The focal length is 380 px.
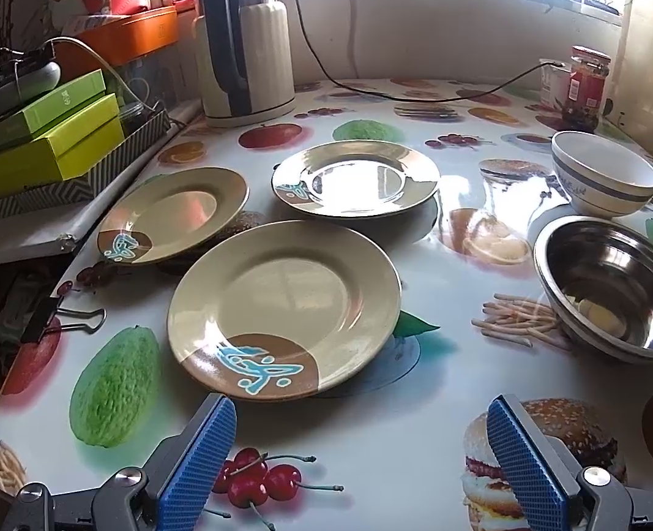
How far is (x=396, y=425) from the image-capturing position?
0.17 metres

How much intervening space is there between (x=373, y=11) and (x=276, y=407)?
2.306 ft

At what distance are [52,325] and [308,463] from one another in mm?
243

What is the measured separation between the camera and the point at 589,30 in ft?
1.74

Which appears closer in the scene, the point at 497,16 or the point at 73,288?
the point at 73,288

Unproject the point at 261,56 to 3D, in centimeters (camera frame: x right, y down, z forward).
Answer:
(-9.4, -28.9, 45.6)

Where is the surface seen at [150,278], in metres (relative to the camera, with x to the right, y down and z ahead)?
(-0.141, 0.008, 0.278)

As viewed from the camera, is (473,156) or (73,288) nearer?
(73,288)

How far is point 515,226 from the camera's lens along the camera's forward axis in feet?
0.94

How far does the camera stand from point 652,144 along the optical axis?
49.1cm

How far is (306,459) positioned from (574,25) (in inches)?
34.28

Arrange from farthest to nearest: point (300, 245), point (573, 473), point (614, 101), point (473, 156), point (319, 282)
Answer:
point (614, 101) > point (473, 156) > point (300, 245) > point (319, 282) > point (573, 473)

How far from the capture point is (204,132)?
511 millimetres

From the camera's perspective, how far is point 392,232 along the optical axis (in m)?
0.29

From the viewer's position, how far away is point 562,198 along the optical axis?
315 mm

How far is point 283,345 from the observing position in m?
0.21

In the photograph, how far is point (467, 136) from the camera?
429 millimetres

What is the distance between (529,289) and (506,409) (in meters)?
0.17

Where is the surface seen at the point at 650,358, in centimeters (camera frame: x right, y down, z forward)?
(16.5, 4.4, 13.5)

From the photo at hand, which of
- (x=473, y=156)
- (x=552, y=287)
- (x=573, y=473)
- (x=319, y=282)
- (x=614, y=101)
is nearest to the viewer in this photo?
(x=573, y=473)

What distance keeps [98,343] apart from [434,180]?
0.30 metres

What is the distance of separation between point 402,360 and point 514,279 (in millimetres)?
107

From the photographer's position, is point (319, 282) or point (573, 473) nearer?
point (573, 473)
